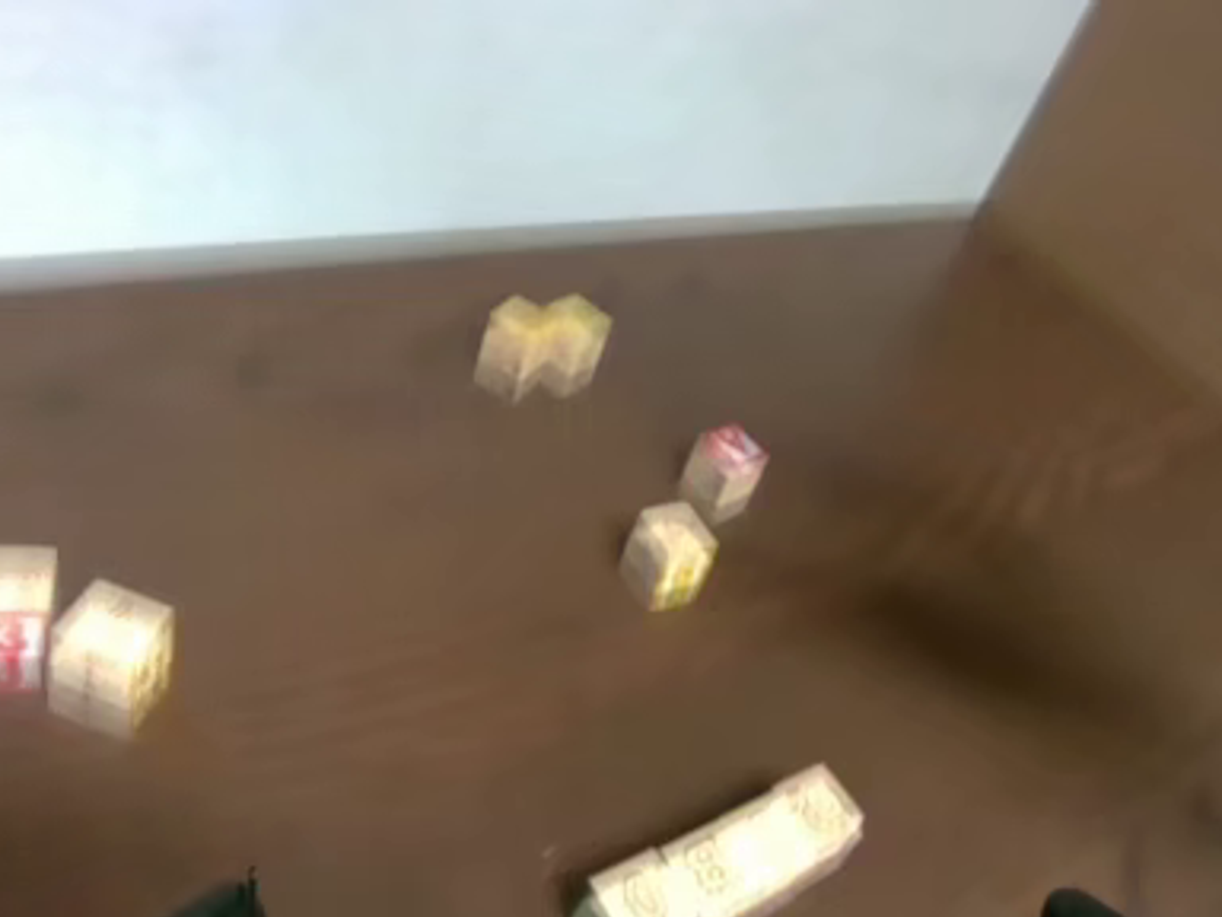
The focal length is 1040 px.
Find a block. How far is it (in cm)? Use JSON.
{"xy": [116, 632], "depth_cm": 36.7}
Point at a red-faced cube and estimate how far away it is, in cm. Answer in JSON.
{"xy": [11, 571], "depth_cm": 36.9}
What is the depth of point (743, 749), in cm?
46.6
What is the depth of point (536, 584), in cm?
49.4
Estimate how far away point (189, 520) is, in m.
0.451
